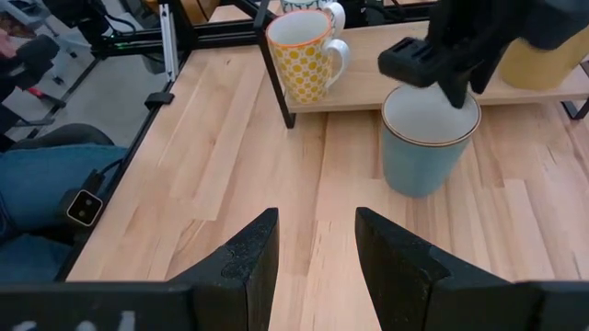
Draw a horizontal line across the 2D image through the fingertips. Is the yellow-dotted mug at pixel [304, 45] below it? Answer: No.
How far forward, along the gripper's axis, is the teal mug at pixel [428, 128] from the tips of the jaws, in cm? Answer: 19.9 cm forward.
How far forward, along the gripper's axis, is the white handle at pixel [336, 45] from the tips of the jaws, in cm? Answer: 30.0 cm forward.
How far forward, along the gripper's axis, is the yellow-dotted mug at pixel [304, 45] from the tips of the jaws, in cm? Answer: 29.0 cm forward.
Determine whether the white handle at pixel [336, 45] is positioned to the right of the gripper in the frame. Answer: Yes.
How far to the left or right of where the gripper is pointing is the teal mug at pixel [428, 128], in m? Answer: Roughly 0.125 m to the right.
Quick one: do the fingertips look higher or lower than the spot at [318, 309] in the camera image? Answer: The fingertips are higher in the camera image.
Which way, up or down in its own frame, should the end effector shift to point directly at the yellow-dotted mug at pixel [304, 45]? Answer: Move the gripper up.
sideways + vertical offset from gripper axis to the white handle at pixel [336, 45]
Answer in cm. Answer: It's 4.3 cm to the right and 6.6 cm up in the gripper's frame.
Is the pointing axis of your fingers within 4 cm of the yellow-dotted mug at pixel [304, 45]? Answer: No.
